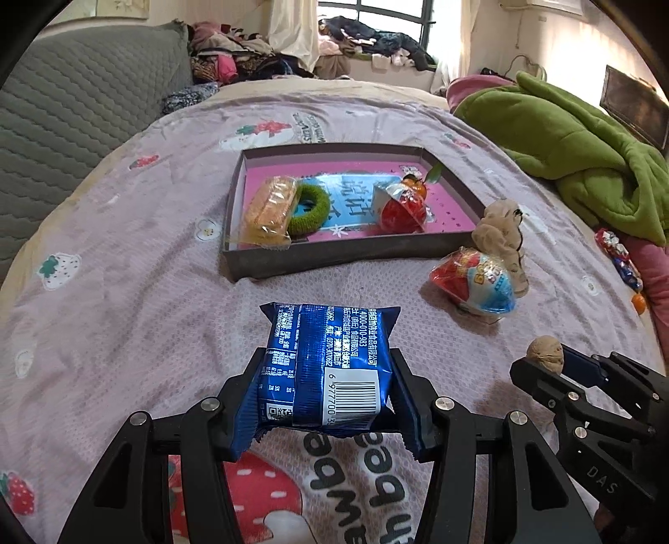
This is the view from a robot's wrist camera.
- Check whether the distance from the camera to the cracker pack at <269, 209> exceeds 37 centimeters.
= No.
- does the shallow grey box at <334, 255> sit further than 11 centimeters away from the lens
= Yes.
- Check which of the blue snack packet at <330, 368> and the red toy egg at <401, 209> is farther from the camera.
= red toy egg
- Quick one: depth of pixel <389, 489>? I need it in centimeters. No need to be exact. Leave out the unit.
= 11
